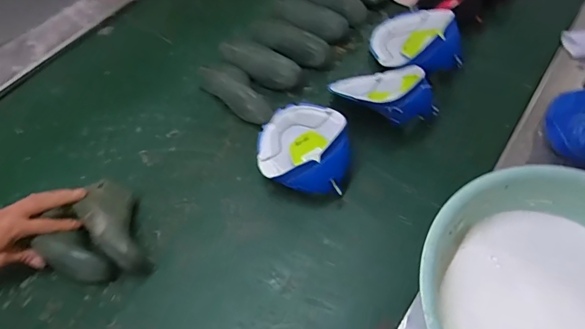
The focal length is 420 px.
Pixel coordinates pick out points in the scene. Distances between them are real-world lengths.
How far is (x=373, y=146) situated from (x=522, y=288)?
0.305m

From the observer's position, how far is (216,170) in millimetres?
683

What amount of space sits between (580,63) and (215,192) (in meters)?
0.668

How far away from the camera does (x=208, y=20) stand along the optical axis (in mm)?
853

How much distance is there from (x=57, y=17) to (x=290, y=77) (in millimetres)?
505

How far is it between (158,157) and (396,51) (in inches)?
19.41

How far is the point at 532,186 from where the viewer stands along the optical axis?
50.2cm

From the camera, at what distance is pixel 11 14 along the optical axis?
77.2 cm

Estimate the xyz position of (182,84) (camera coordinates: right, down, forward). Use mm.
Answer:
(-202, -149, 781)

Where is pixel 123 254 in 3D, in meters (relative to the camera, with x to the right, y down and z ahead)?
(-0.222, 0.118, 0.567)

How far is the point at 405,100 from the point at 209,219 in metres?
0.345

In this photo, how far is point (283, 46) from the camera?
78.5 cm

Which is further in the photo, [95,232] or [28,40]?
[28,40]

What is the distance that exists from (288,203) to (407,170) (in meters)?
0.203

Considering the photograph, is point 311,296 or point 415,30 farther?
point 415,30

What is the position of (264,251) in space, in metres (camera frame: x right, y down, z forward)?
(-0.039, 0.125, 0.615)

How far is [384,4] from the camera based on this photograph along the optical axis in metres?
0.849

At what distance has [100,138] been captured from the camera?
734 millimetres

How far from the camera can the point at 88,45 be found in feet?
2.744

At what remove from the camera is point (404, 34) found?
803 mm

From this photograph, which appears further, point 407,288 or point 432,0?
point 432,0
